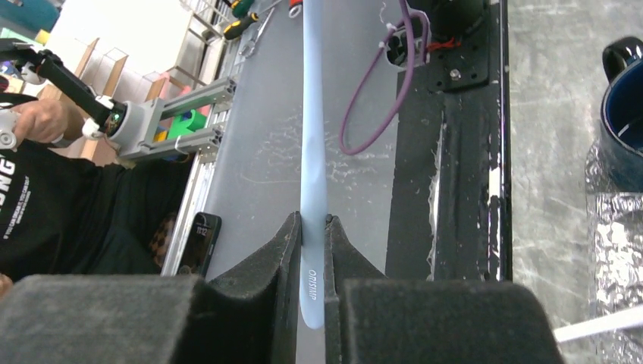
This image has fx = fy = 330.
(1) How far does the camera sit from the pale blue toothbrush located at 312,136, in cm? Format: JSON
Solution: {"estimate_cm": 13.3}
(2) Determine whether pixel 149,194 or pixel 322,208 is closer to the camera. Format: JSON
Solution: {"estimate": "pixel 322,208"}
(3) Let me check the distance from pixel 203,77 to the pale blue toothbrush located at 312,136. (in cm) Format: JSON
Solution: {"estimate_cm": 278.8}
